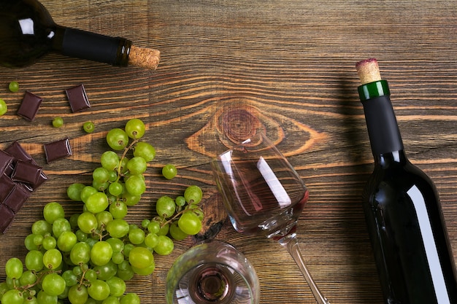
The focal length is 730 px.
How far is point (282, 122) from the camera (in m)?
0.713
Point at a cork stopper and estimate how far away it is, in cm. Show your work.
Pixel: (144, 57)
Edges: (128, 55), (159, 60)
Size in pixels = √((159 - 128)² + (60 - 55)²) = 31 px
Real size ≈ 2.9 cm
Distance from the camera = focal length · real size / size in pixels = 730 · 2.9 / 31 = 68.3 cm
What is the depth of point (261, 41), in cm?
71.8
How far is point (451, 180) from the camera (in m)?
0.705
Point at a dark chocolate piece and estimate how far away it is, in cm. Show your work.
Pixel: (29, 106)
Edges: (25, 118), (34, 94)
Size in pixels = √((34 - 25)² + (118 - 94)²) = 26 px
Real size ≈ 2.5 cm
Distance from the camera = focal length · real size / size in pixels = 730 · 2.5 / 26 = 70.2 cm
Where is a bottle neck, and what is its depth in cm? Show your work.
Pixel: (90, 46)
Edges: (50, 37), (128, 54)
Size in pixels = √((128 - 50)² + (54 - 37)²) = 80 px
Real size ≈ 7.4 cm
Distance from the camera = focal length · real size / size in pixels = 730 · 7.4 / 80 = 67.5 cm
